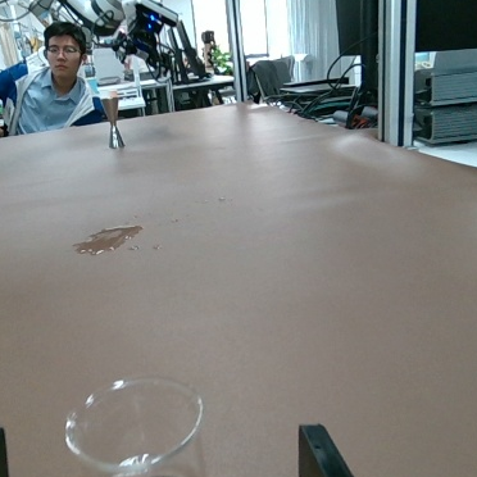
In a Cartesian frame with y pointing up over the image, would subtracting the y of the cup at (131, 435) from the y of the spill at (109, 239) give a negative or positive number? positive
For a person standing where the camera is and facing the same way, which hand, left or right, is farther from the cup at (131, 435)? right
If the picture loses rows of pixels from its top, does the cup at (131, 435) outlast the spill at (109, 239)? yes
